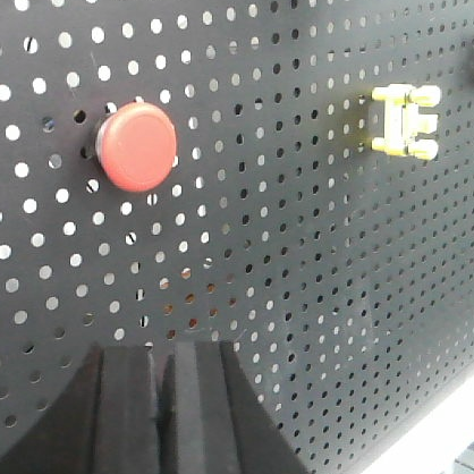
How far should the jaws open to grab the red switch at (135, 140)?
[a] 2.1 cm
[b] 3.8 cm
b

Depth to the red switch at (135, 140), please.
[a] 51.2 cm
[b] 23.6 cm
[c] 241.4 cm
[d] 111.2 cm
b

